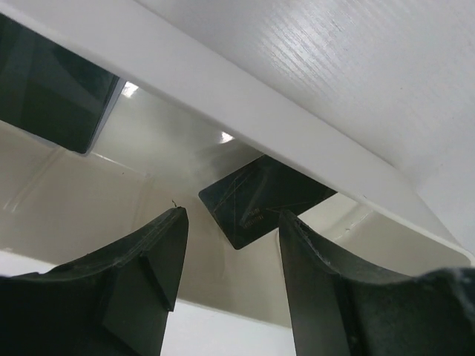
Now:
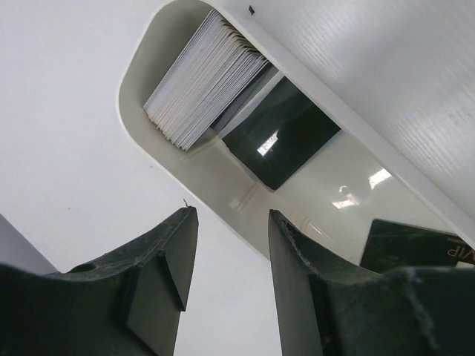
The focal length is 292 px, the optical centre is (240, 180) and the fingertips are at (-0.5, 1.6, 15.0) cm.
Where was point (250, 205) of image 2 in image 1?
[41, 192]
